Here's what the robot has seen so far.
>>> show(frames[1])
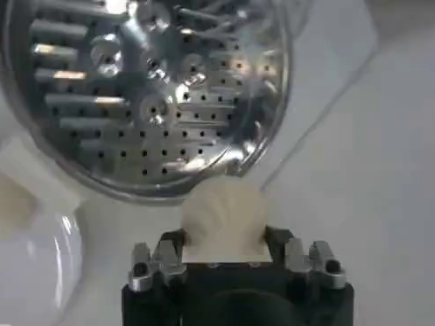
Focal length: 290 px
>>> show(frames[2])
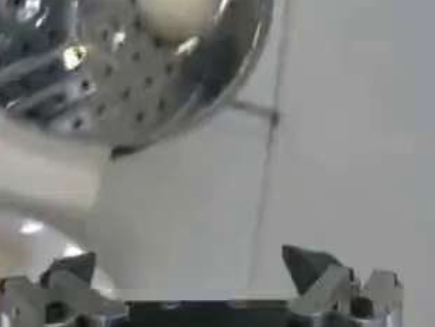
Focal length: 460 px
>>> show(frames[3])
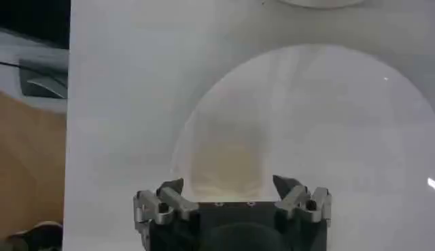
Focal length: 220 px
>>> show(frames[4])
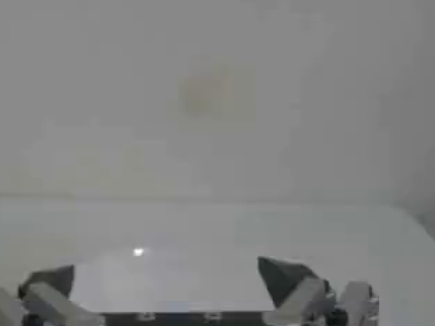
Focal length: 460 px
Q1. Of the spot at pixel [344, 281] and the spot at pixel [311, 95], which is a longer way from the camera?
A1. the spot at pixel [311, 95]

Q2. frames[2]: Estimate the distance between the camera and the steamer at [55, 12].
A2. 34.5 cm

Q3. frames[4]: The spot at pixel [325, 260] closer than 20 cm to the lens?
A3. nope

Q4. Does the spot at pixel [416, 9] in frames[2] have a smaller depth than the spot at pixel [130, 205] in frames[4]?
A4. nope

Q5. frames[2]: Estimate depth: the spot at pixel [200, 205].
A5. 56.6 cm

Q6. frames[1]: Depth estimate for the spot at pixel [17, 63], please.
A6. 26.9 cm

